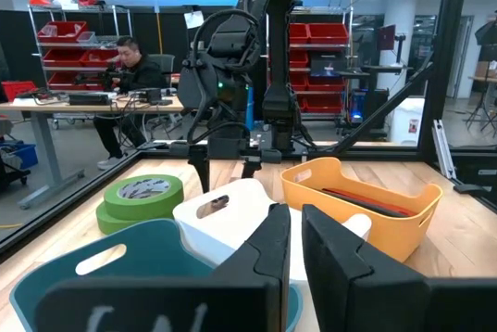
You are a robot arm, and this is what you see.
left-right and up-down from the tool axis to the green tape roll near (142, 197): 203 mm left, 141 mm down
